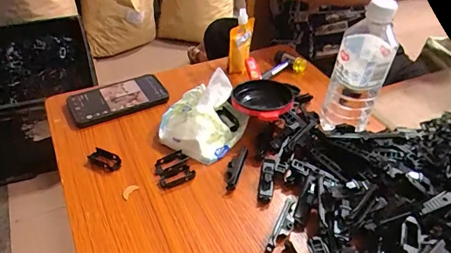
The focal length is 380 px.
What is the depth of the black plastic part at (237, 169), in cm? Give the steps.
Edges: (243, 147), (227, 191)
Physical span across the line of sight ≈ 6.5 cm
Apparent span = √((243 - 227)² + (191 - 147)²) = 47 px
Distance = focal length × physical span / apparent span = 380 × 6.5 / 47 = 52.6 cm
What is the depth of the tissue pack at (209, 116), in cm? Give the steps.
Edges: (160, 142), (232, 87)
Physical span across the line of sight ≈ 13.4 cm
Apparent span = √((232 - 160)² + (142 - 87)²) = 91 px
Distance = focal length × physical span / apparent span = 380 × 13.4 / 91 = 56.0 cm
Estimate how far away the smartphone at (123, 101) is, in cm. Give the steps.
Edges: (69, 114), (163, 85)
Physical span across the line of sight ≈ 16.6 cm
Apparent span = √((163 - 69)² + (114 - 85)²) = 98 px
Distance = focal length × physical span / apparent span = 380 × 16.6 / 98 = 64.4 cm
